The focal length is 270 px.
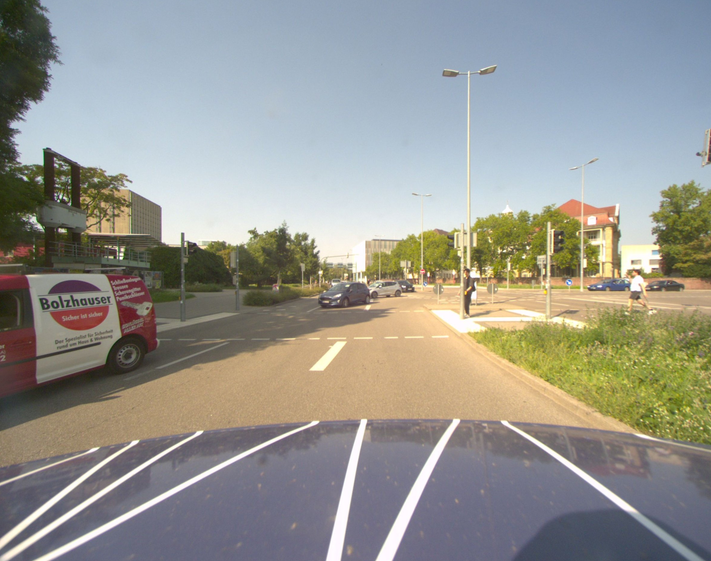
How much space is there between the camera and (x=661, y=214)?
56554 mm

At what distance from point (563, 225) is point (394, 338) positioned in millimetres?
68635

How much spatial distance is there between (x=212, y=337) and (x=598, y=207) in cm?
9047

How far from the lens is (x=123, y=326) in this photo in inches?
194

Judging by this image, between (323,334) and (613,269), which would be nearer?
(323,334)

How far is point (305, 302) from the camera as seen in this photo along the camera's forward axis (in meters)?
20.8

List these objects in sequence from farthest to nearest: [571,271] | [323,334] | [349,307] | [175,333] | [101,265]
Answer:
1. [571,271]
2. [101,265]
3. [349,307]
4. [175,333]
5. [323,334]

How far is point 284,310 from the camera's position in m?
16.0

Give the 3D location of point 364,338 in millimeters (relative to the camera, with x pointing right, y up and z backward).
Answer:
(294, -1665, -7840)

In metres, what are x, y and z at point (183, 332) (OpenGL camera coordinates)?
(-5.95, -1.82, -9.70)

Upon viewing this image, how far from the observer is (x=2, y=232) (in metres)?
10.9

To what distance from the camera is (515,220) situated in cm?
6503

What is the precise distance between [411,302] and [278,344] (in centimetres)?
1270

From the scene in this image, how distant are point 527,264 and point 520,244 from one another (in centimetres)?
586

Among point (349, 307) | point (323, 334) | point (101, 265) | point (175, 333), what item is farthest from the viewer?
point (101, 265)

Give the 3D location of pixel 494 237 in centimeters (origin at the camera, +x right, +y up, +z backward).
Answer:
(3435, 1055, -6605)

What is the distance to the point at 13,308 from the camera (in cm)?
372

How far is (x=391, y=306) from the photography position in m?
16.5

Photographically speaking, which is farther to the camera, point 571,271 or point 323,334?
point 571,271

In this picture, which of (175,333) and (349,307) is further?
(349,307)

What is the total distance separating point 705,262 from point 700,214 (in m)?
10.2

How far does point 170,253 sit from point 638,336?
4563cm

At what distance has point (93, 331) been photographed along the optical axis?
447 cm
